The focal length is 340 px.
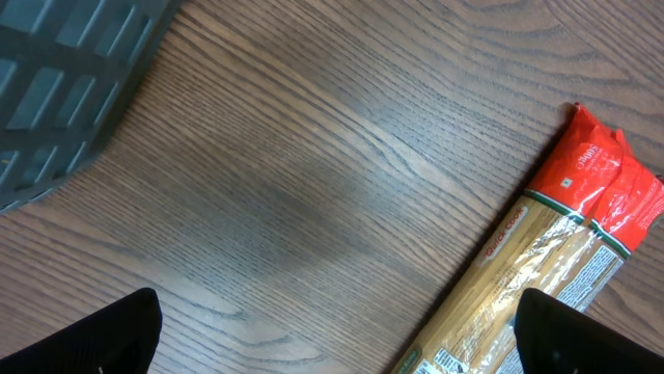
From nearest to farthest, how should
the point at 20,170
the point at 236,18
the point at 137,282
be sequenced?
the point at 20,170
the point at 236,18
the point at 137,282

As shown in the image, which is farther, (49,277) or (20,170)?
(49,277)

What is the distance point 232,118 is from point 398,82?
0.372 ft

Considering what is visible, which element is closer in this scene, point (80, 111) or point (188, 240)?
point (80, 111)

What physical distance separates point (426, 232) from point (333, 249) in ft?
0.22

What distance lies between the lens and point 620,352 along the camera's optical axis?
0.06 m

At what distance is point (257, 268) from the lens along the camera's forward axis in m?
0.24

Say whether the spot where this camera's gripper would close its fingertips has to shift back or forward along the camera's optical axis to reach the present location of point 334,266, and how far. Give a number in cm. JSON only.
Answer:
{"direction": "forward", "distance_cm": 14.6}

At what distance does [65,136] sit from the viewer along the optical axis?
7.18 inches

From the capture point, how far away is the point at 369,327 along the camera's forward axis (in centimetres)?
25.0

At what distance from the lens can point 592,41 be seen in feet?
0.75

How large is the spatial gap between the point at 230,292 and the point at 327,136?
0.13 metres

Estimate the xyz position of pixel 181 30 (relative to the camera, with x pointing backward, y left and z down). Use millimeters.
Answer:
(-213, 98, -101)

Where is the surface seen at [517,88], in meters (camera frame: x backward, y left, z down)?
(-0.230, -0.126, -0.068)

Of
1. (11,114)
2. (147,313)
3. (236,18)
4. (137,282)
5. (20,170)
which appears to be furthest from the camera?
(137,282)

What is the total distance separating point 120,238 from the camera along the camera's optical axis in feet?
0.76

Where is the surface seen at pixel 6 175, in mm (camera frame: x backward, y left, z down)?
(-160, 157, -6)

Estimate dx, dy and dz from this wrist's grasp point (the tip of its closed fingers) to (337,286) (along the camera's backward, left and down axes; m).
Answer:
(-0.149, -0.004, 0.037)

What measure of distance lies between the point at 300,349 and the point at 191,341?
8.0 cm

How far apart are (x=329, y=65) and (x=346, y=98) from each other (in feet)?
0.08

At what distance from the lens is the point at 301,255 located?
0.24 metres

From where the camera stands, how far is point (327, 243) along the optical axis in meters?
0.24

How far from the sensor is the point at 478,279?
22.9cm

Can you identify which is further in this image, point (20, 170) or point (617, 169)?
point (617, 169)

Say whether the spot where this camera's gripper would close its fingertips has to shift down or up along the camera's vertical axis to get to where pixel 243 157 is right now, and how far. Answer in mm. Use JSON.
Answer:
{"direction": "up", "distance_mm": 54}

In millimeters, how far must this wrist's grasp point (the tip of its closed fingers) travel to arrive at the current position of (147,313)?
48

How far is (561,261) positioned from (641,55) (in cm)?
15.4
